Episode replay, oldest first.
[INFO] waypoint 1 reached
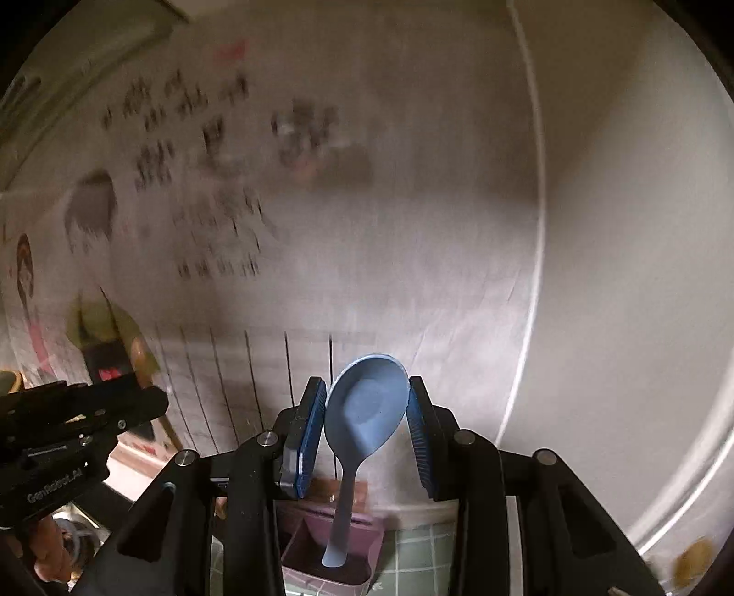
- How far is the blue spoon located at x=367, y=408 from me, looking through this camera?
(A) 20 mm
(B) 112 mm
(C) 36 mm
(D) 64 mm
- (B)
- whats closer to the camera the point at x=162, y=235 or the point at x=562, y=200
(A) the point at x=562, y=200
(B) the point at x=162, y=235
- (A)
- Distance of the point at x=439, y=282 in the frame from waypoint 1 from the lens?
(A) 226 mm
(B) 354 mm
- (A)
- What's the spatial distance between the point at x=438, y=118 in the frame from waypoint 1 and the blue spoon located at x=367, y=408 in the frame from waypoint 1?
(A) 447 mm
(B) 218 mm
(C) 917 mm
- (B)
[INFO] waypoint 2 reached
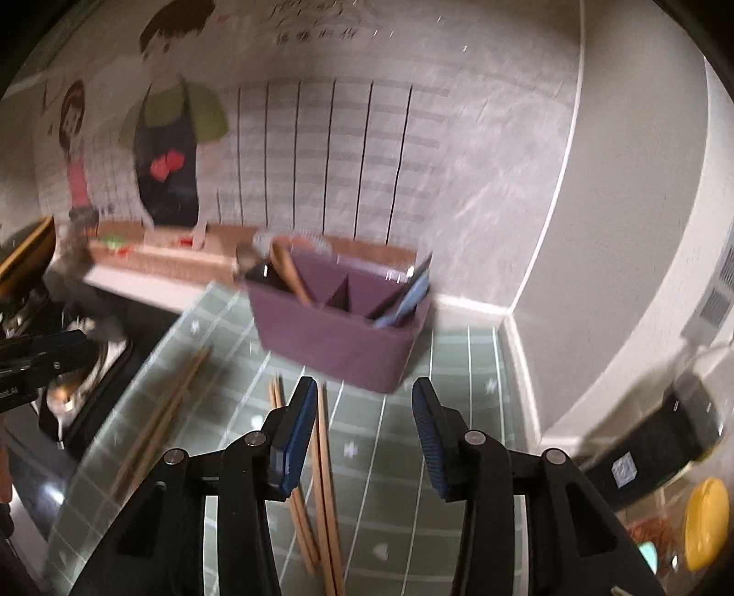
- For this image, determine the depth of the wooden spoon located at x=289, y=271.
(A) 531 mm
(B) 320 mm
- (B)
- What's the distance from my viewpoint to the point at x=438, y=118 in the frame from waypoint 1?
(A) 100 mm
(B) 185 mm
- (B)
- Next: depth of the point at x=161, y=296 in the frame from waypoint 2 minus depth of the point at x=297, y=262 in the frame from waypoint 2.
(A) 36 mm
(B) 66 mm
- (B)
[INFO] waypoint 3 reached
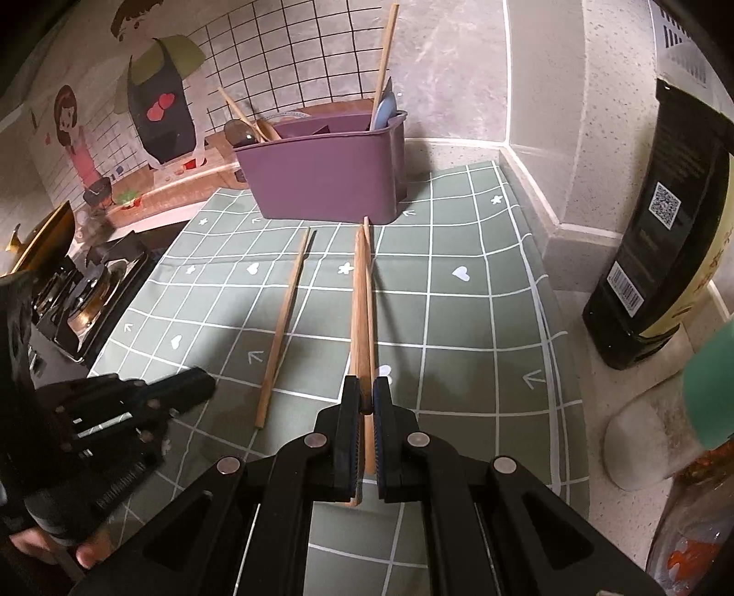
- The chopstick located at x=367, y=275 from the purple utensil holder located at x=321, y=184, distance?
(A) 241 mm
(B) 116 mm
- (B)
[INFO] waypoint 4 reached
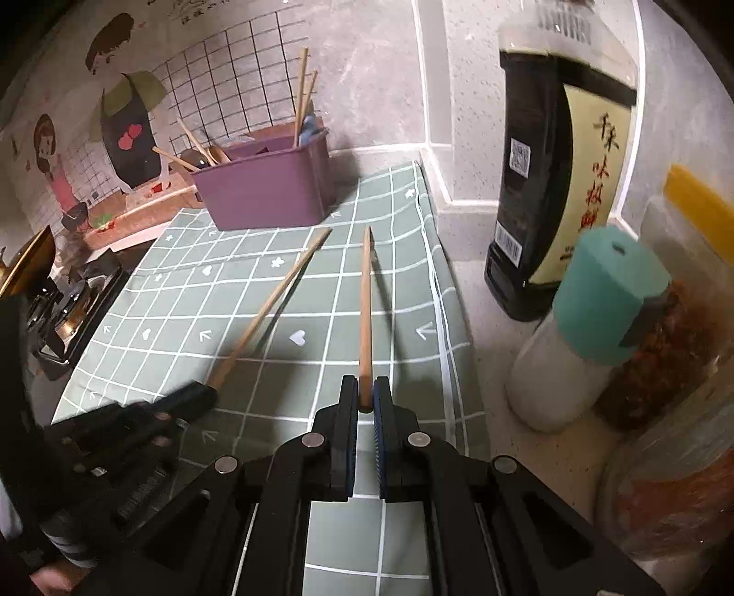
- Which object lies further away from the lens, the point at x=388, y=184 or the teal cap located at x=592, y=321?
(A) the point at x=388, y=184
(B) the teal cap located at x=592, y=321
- (A)
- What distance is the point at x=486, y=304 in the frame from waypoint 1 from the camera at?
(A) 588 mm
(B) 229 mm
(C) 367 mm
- (B)
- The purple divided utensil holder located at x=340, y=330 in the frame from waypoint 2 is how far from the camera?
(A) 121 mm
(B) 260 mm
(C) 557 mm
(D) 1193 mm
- (B)
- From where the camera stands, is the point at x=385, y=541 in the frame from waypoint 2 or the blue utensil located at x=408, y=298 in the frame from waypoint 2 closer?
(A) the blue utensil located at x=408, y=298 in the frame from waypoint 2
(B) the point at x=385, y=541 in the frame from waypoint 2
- (B)
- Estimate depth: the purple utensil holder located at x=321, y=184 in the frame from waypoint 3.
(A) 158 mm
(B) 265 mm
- (B)
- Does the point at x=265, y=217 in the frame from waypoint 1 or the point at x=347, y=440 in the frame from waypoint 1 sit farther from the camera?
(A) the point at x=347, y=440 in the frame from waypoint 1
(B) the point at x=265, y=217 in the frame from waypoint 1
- (B)
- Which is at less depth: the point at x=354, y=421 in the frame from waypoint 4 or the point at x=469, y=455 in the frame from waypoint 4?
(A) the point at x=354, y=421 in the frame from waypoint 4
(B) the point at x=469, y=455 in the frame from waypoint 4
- (A)
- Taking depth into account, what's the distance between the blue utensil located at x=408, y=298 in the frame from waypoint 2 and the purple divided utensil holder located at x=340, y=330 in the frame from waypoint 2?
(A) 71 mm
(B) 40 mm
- (A)
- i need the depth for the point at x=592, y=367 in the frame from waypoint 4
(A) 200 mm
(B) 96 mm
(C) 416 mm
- (B)
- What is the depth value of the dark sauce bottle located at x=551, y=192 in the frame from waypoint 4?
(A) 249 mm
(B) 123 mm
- (B)
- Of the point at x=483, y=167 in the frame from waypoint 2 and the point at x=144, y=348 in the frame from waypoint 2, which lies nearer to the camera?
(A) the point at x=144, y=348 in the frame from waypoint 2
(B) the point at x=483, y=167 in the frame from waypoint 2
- (B)
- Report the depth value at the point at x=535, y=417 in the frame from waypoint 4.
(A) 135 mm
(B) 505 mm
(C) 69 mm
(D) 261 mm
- (A)
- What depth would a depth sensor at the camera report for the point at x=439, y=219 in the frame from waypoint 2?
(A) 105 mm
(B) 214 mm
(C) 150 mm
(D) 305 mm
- (D)
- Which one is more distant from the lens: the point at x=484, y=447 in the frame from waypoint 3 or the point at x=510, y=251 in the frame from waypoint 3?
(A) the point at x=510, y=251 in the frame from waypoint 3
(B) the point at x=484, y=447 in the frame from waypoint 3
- (A)
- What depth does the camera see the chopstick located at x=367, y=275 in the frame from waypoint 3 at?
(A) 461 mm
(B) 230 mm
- (B)
